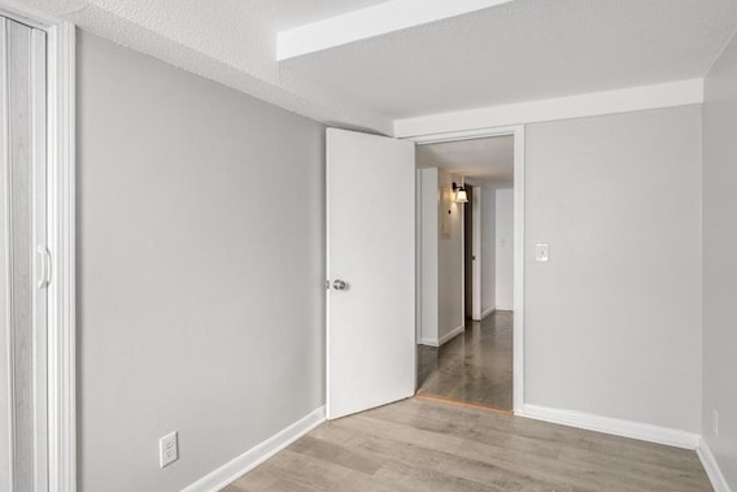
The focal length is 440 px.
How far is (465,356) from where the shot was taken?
184 inches

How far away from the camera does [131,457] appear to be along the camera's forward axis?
6.00 ft

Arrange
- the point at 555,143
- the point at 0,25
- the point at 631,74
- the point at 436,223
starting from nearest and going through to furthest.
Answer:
the point at 0,25 → the point at 631,74 → the point at 555,143 → the point at 436,223

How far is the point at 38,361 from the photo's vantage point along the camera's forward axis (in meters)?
1.55

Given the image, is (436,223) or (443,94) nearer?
(443,94)

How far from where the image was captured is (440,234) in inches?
207

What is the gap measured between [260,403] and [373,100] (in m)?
2.02

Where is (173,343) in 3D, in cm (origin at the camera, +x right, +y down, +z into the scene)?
(-88, 44, 201)

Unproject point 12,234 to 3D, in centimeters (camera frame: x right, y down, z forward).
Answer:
(-119, -4, 147)

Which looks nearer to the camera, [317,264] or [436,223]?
[317,264]

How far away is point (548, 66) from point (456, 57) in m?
0.53

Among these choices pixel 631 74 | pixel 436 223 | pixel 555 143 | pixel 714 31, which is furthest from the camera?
pixel 436 223

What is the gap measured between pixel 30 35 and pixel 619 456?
3385mm

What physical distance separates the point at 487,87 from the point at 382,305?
164 centimetres

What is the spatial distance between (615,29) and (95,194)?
2.22 m

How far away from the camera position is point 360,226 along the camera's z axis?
3.13 m

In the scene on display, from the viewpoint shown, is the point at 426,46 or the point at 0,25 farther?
the point at 426,46

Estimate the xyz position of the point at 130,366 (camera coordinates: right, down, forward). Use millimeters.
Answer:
(-977, 494, 1825)

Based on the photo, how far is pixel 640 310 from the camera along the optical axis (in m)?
2.76

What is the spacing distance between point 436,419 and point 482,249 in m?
4.25

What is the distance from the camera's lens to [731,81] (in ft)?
6.58

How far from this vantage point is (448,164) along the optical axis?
4986 millimetres

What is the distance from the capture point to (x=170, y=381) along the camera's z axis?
1997 mm
